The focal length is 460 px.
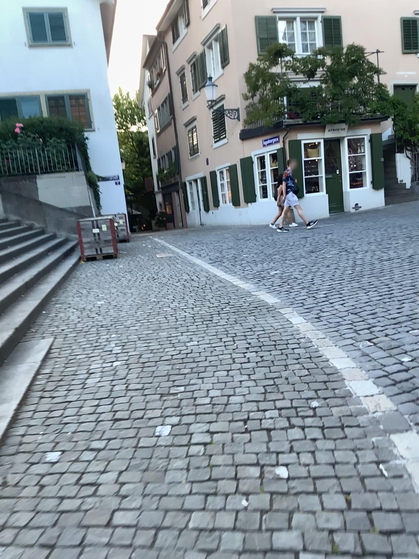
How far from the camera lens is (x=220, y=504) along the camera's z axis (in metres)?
1.93

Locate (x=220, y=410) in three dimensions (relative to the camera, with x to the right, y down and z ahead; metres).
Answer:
(0.07, 0.82, 2.76)

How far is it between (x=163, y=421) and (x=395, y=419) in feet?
4.21

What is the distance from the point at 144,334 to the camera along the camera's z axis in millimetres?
4426

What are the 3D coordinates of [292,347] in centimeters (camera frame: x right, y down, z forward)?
(68, 60, 375)

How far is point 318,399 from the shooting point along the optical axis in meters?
2.79

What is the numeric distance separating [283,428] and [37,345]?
106 inches

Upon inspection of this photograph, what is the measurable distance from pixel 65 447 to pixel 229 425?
2.92 feet

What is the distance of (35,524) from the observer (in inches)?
75.2

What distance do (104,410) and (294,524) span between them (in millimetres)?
1468

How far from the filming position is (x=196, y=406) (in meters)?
2.84

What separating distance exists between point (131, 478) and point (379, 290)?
3.66 m

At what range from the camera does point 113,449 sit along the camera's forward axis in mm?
2418

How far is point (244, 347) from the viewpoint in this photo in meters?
3.84

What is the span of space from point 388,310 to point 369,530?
2.91 m

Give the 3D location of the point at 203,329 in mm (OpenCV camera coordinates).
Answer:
(-53, 539, 4418)

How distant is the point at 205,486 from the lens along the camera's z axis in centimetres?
205

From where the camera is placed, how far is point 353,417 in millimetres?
2549
